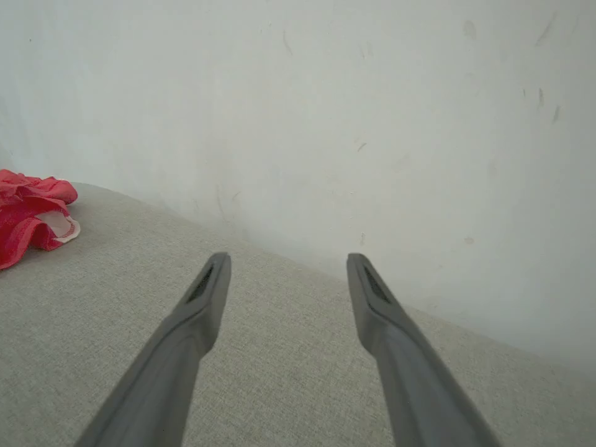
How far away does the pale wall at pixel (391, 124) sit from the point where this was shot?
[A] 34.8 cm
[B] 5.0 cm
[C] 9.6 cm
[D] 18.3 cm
[A] 34.8 cm
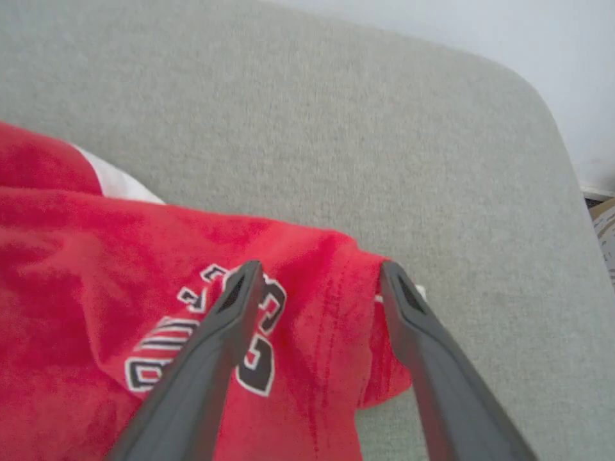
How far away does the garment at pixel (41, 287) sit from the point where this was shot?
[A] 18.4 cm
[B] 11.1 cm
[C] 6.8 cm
[B] 11.1 cm
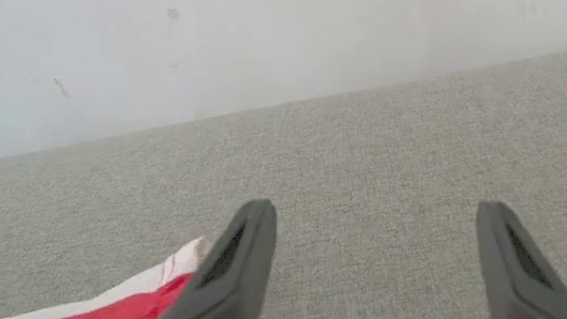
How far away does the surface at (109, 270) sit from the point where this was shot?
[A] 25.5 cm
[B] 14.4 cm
[A] 25.5 cm
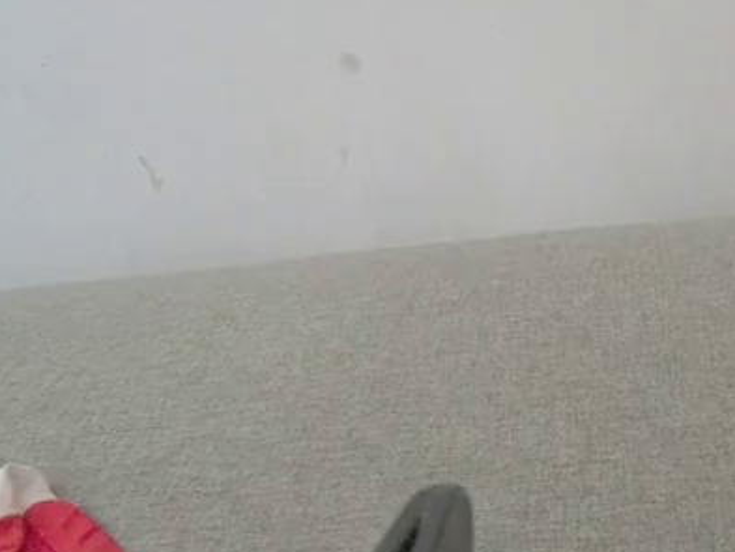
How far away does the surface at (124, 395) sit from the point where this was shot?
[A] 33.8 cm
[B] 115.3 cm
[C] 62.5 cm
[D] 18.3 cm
[A] 33.8 cm
